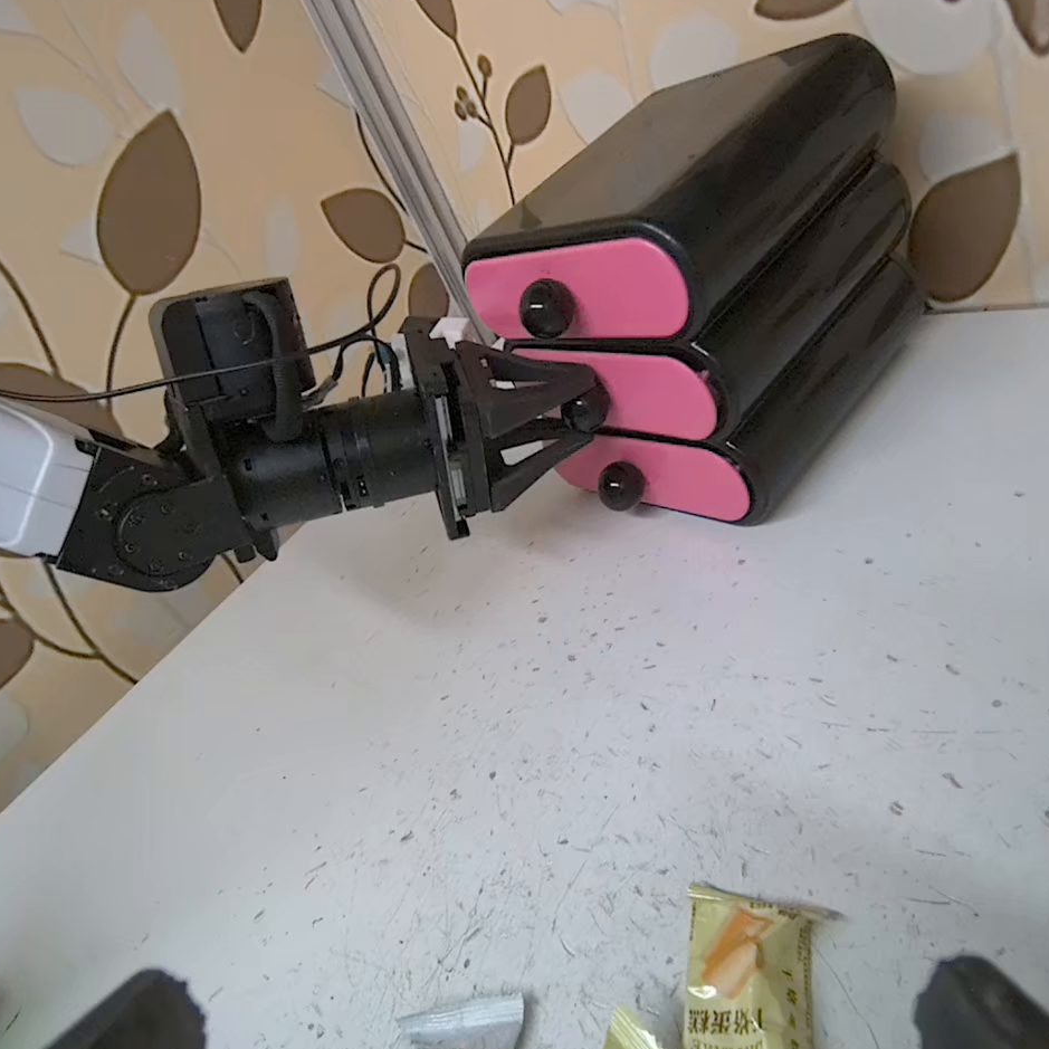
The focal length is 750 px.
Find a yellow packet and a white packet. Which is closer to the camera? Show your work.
Yellow packet: at (745, 1003), depth ≈ 26.0 cm
White packet: at (463, 1040), depth ≈ 31.0 cm
Depths: 26.0 < 31.0
Answer: yellow packet
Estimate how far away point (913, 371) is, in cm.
49.6
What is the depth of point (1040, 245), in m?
0.490
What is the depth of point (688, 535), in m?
0.478
